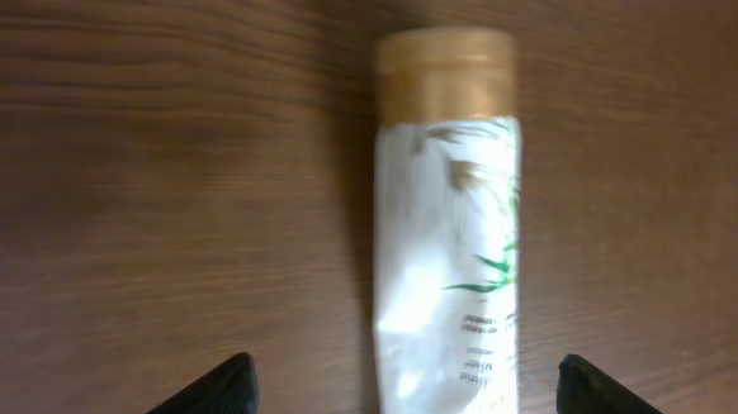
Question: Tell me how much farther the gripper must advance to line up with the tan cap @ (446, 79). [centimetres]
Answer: 7.3cm

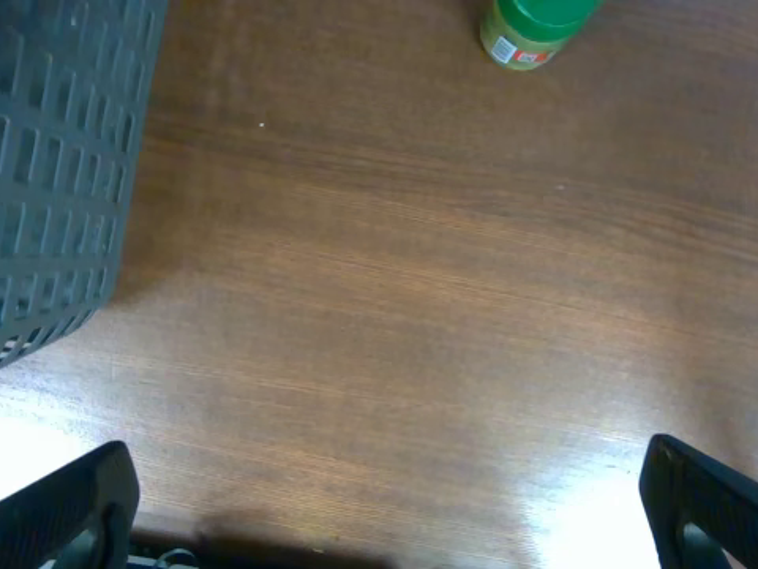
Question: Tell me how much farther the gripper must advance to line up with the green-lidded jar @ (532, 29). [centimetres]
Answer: 31.7cm

